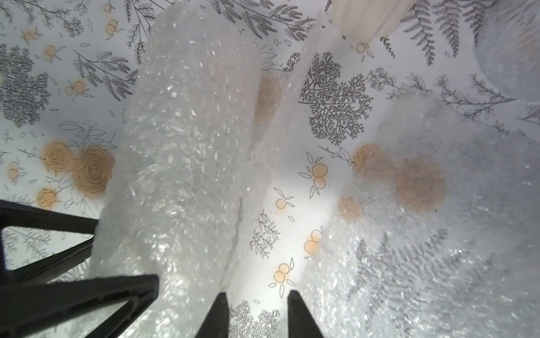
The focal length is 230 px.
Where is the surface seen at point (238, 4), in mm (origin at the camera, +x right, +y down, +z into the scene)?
(-29, -139, 211)

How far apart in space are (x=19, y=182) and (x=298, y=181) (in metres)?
0.278

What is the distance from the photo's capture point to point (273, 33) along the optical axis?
0.208m

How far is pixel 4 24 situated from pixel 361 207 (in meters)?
0.391

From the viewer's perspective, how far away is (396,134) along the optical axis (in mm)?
198

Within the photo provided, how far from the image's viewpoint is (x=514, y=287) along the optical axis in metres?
0.188

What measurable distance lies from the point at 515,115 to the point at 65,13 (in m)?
0.412

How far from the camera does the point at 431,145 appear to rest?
0.196 m

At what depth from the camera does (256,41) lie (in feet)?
0.684

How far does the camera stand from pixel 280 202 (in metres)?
0.201

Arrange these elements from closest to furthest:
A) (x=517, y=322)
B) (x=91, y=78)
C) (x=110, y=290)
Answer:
1. (x=110, y=290)
2. (x=517, y=322)
3. (x=91, y=78)

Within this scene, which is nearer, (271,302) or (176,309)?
(176,309)

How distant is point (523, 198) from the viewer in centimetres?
19.1

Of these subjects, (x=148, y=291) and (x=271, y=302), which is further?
(x=271, y=302)

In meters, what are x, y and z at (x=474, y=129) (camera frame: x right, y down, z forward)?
(0.162, -0.029, 0.195)

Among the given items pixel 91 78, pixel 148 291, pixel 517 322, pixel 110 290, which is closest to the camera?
pixel 110 290

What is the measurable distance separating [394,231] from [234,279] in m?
0.140

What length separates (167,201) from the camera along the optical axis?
138 millimetres

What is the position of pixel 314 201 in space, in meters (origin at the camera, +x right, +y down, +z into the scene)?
(0.038, 0.026, 0.200)

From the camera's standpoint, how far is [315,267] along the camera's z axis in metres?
0.197

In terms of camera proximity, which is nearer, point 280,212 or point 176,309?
point 176,309

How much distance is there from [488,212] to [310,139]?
148 mm

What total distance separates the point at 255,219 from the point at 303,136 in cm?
8.0
